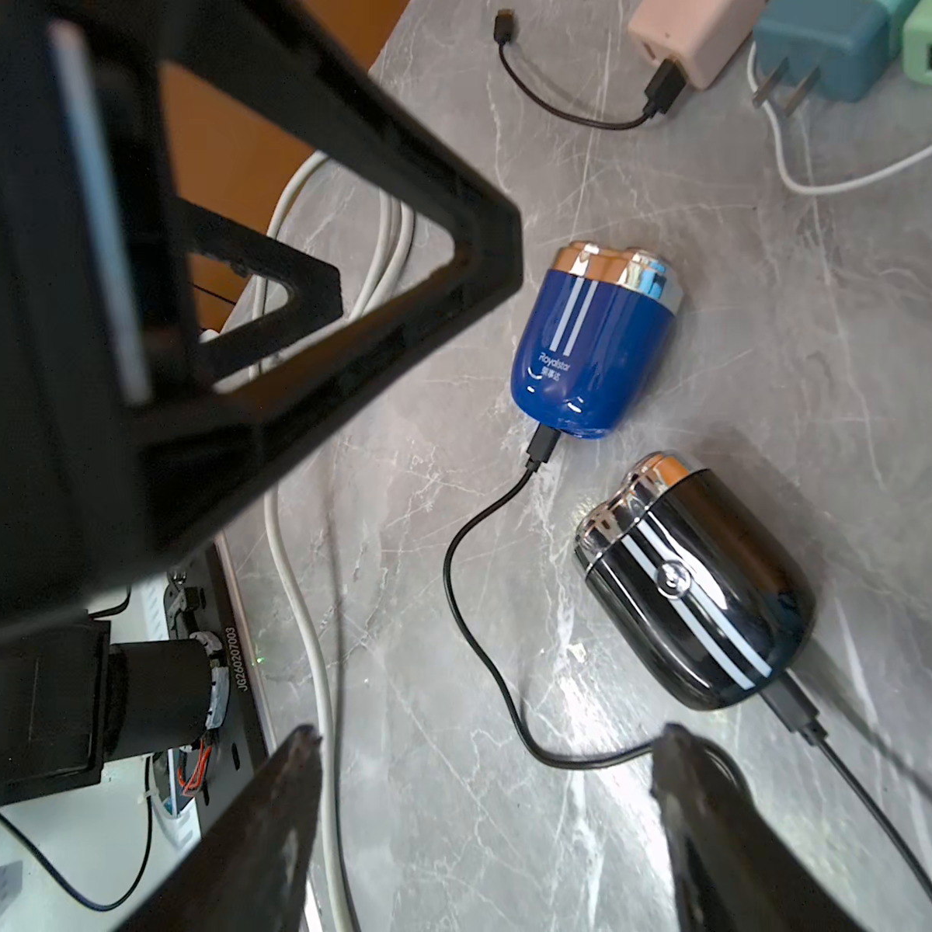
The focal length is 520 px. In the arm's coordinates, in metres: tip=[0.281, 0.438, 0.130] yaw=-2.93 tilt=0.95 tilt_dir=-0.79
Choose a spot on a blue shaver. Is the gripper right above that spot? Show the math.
Blue shaver: pixel (595, 335)
Where the gripper would land: (662, 700)
Offset right in the picture ~ -0.012 m
Offset up in the picture ~ 0.117 m
Picture right, in the arm's axes = (cos(yaw), sin(yaw)) = (cos(-2.93), sin(-2.93)) = (-0.978, -0.210)
Picture up, in the arm's axes = (-sin(yaw), cos(yaw)) = (0.210, -0.978)
Move = offset right * picture right + offset up * picture up = -0.012 * (-0.978, -0.210) + 0.117 * (0.210, -0.978) = (0.036, -0.112) m
Goal = tip + move = (0.281, 0.438) + (0.036, -0.112) = (0.317, 0.326) m
Length of the move = sqrt(0.036**2 + (-0.112)**2) = 0.118 m
Lined up (within 0.02 m)? 0.118 >= 0.02, so no
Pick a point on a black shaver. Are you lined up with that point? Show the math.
Black shaver: pixel (693, 587)
Where the gripper would land: (662, 700)
Offset right in the picture ~ 0.015 m
Offset up in the picture ~ 0.031 m
Picture right, in the arm's axes = (cos(yaw), sin(yaw)) = (cos(-2.93), sin(-2.93)) = (-0.978, -0.210)
Picture up, in the arm's axes = (-sin(yaw), cos(yaw)) = (0.210, -0.978)
Move = offset right * picture right + offset up * picture up = 0.015 * (-0.978, -0.210) + 0.031 * (0.210, -0.978) = (-0.008, -0.033) m
Goal = tip + move = (0.281, 0.438) + (-0.008, -0.033) = (0.273, 0.405) m
Length of the move = sqrt((-0.008)**2 + (-0.033)**2) = 0.034 m
Lined up (within 0.02 m)? 0.034 >= 0.02, so no
